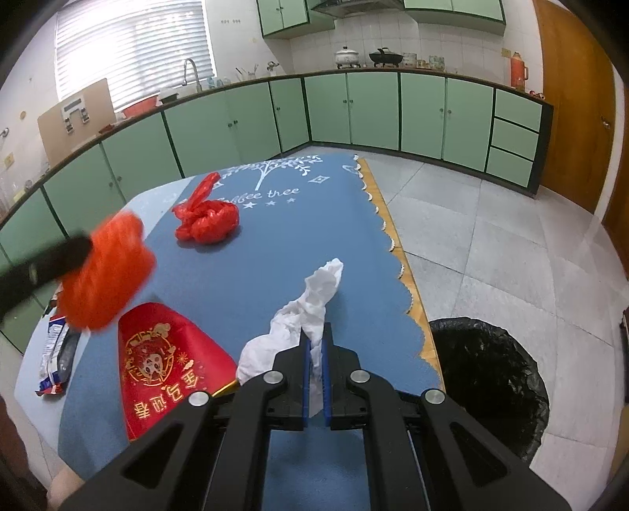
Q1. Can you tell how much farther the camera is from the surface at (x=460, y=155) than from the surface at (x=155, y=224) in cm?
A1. 110.9

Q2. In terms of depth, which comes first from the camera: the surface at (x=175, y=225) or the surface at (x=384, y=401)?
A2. surface at (x=384, y=401)

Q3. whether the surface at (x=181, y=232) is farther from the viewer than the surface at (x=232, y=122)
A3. No.

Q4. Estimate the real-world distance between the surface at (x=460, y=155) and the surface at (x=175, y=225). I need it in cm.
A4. 189.0

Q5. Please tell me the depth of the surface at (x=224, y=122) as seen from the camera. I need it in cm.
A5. 138.1

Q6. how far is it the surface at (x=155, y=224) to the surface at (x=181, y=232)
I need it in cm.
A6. 12.2

